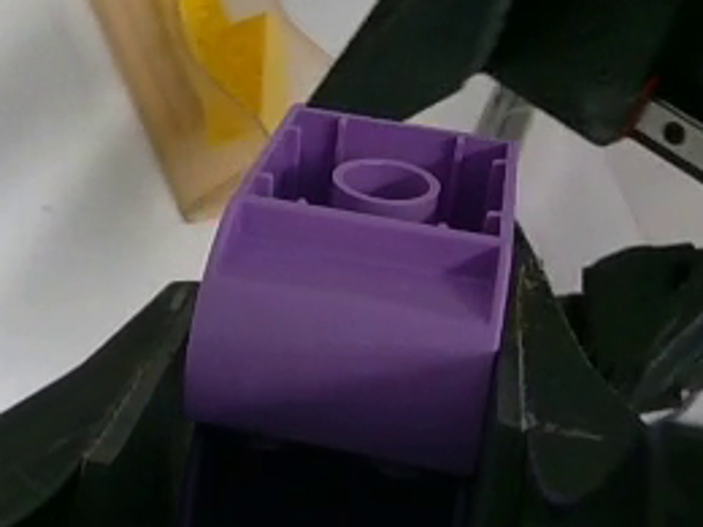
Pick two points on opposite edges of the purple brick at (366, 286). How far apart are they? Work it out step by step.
Actual size ≈ 3.2 cm
Opposite edges: (211, 255), (503, 314)
Size in the image = √((503 − 211)² + (314 − 255)²) = 298 px
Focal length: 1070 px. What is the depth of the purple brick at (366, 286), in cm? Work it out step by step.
Distance from the camera = focal length × actual size / size in the image = 1070 × 3.2 / 298 = 11.5 cm
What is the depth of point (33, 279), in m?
0.40
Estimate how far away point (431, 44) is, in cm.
23.9
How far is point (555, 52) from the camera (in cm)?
26.2
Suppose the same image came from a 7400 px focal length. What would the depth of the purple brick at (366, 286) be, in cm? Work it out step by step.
Distance from the camera = focal length × actual size / size in the image = 7400 × 3.2 / 298 = 79.5 cm
